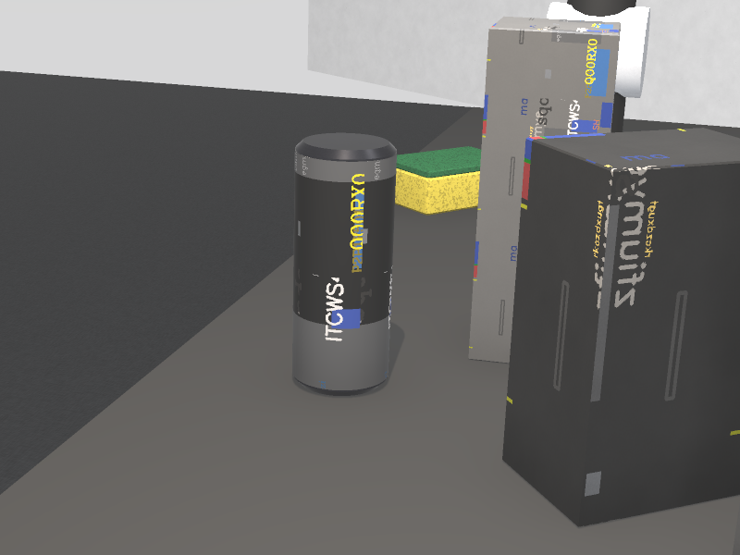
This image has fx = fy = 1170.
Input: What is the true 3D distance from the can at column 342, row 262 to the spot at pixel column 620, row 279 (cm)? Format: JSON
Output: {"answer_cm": 17.3}
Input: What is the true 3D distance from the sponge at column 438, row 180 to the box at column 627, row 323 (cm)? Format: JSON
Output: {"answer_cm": 52.1}
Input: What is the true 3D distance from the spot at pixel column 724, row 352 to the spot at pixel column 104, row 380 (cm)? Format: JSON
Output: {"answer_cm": 183.3}
